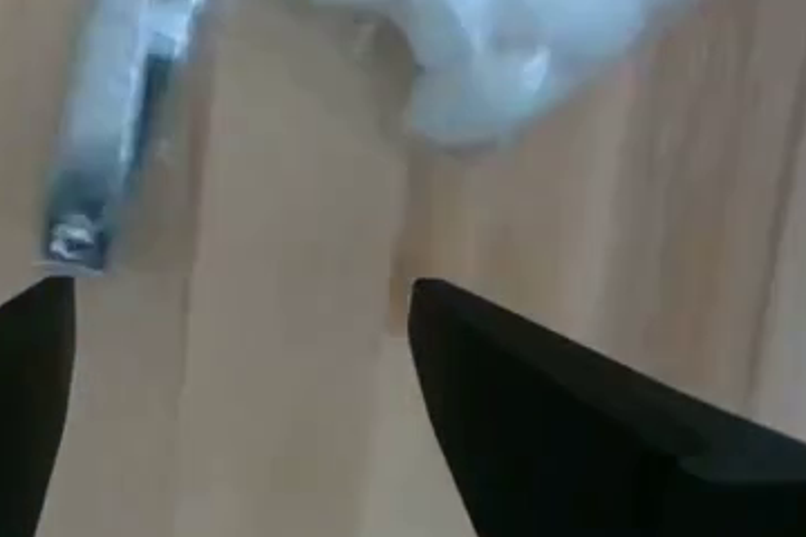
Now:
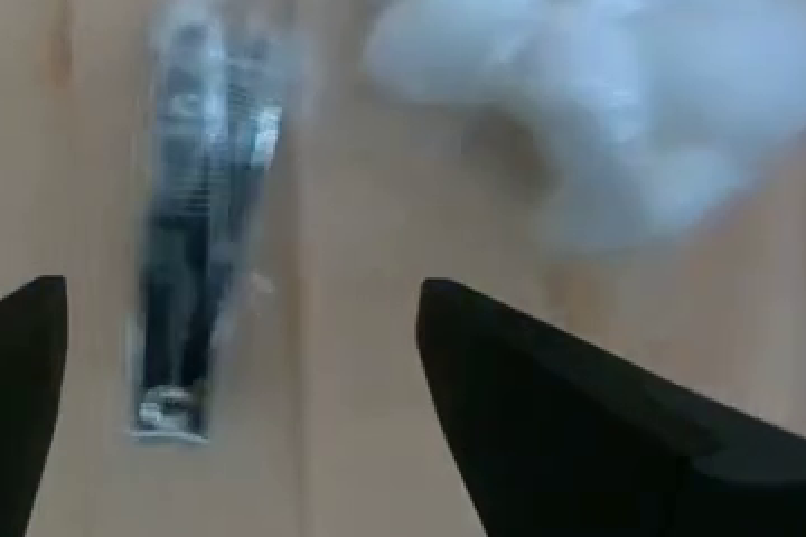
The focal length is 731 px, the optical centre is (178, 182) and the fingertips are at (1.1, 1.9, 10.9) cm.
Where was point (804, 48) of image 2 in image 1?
out of view
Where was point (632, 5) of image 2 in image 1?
out of view
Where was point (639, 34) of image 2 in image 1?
out of view
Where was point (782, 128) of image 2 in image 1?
[604, 47]
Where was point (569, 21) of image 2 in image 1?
out of view
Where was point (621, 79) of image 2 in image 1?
out of view
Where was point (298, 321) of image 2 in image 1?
[198, 183]
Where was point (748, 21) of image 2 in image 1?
out of view
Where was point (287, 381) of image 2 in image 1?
[184, 237]
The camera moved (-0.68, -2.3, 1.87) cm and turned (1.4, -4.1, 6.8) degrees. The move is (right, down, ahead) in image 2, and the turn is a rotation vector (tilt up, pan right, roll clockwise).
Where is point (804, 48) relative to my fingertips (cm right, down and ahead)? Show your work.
Same point in image 1: out of view, so can't triangulate
Depth: about 10.5 cm
Right of the camera = (x - centre x) * depth / focal length = (804 - 178) * 10.5 / 731 = 9.0 cm
Down from the camera = (y - centre y) * depth / focal length = (48 - 182) * 10.5 / 731 = -1.9 cm
From the fingertips = (right, down, depth) - fingertips = (9.0, -1.9, 10.5) - (1.1, 1.9, 10.9) = (7.9, -3.8, -0.4) cm
Between the fingers? no
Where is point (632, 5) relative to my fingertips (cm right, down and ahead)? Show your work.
Same point in image 1: out of view, so can't triangulate
Depth: about 10.6 cm
Right of the camera = (x - centre x) * depth / focal length = (632 - 178) * 10.6 / 731 = 6.6 cm
Down from the camera = (y - centre y) * depth / focal length = (5 - 182) * 10.6 / 731 = -2.6 cm
From the fingertips = (right, down, depth) - fingertips = (6.6, -2.6, 10.6) - (1.1, 1.9, 10.9) = (5.5, -4.5, -0.3) cm
Between the fingers? no
